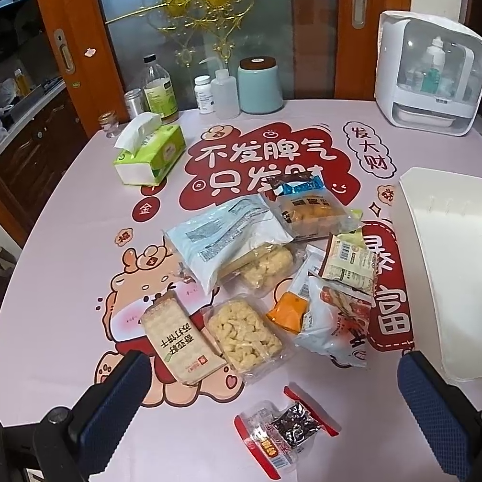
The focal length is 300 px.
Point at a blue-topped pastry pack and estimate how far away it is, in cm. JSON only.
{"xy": [307, 209], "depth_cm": 39.7}
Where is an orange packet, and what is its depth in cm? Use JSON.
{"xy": [287, 314], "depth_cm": 35.4}
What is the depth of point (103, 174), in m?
0.57
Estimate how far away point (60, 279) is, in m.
0.42
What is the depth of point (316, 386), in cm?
31.8
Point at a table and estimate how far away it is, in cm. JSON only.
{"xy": [58, 353], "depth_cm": 34.5}
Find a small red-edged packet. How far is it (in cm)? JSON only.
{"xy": [287, 429], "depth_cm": 27.5}
